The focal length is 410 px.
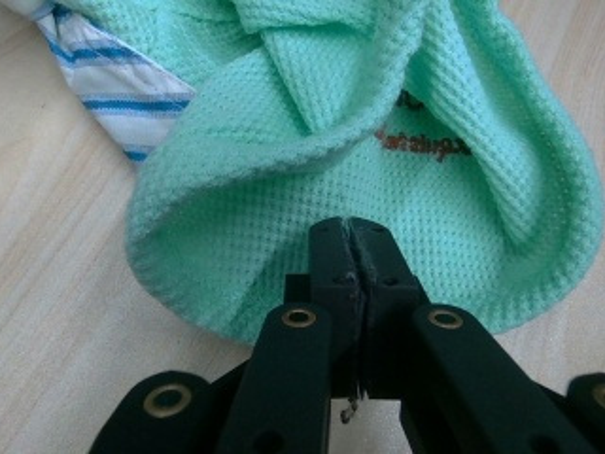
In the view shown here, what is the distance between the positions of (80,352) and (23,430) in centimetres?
2.1

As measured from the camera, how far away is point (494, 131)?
10.0 cm

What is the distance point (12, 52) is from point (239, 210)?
0.099 metres

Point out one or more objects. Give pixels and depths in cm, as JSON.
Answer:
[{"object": "mint green cloth", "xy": [363, 161], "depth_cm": 10.2}]

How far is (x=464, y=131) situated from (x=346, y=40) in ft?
0.130

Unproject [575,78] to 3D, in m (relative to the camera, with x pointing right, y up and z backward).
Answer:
(0.096, 0.052, -0.142)

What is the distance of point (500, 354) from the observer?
2.35 inches

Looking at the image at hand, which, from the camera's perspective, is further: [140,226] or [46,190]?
[46,190]

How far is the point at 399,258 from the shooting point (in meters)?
0.082

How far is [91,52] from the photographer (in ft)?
0.364

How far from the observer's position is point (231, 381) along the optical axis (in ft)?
0.210

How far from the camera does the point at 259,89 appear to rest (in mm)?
104

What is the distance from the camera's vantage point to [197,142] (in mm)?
91

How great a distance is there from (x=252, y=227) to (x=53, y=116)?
0.077 m

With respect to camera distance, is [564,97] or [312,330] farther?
[564,97]

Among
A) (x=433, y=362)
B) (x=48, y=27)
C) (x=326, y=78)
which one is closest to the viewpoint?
(x=433, y=362)

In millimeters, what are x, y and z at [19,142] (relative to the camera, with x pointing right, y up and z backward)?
(-83, 25, -121)

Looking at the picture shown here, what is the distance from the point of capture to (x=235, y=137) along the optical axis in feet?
0.315
